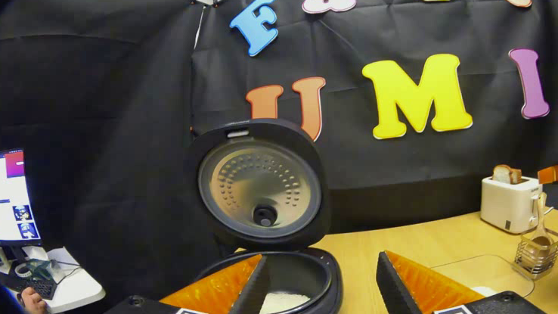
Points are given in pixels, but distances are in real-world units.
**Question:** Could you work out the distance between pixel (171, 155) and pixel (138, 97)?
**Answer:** About 30.1 cm.

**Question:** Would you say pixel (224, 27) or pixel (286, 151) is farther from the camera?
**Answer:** Pixel (224, 27).

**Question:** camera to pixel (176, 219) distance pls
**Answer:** About 86.9 cm.

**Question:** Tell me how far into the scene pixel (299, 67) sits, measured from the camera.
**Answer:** About 84.3 cm.

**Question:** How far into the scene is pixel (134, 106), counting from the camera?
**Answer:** About 80.5 cm.

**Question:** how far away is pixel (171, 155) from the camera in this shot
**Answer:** About 90.5 cm.

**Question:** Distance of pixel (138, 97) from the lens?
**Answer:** About 81.9 cm.

